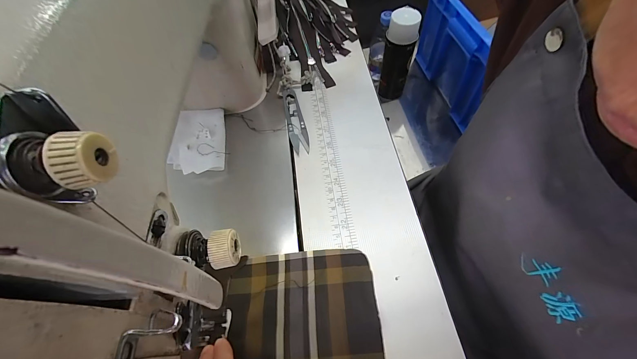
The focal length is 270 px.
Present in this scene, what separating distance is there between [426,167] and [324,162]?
356 mm

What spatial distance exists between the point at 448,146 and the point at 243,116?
19.28 inches

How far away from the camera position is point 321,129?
13.48 inches

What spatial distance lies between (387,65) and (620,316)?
0.59 metres

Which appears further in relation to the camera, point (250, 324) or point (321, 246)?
point (321, 246)

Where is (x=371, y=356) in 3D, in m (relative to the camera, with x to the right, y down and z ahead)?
(0.043, 0.143, 0.220)

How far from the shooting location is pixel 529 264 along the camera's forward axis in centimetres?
18.7

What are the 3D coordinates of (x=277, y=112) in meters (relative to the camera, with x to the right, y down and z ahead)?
(-0.055, -0.088, 0.360)

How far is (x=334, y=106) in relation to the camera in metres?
0.36

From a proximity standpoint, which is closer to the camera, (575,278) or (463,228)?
(575,278)

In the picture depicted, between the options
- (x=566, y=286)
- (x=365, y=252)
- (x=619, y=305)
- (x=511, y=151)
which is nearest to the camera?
(x=619, y=305)

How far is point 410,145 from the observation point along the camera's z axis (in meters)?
0.63

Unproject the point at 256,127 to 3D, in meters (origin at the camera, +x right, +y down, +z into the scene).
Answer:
(-0.079, -0.066, 0.346)

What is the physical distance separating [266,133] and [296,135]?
3.8cm

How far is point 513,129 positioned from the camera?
0.699ft

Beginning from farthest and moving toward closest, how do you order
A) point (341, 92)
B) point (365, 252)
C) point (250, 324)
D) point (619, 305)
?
1. point (341, 92)
2. point (365, 252)
3. point (250, 324)
4. point (619, 305)

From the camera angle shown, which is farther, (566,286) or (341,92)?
(341,92)

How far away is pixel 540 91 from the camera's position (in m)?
0.20

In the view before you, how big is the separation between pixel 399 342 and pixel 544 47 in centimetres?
25.0

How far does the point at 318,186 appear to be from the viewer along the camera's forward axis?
30.1cm

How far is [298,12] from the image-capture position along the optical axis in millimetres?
427

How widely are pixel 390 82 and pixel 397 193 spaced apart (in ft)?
1.54

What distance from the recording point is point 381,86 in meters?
0.69
